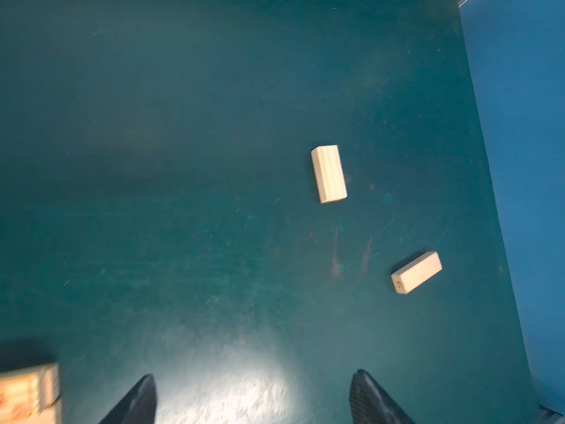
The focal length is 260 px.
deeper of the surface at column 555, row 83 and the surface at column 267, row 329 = The surface at column 555, row 83
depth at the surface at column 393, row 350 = 33 centimeters
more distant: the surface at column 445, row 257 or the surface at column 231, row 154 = The surface at column 445, row 257
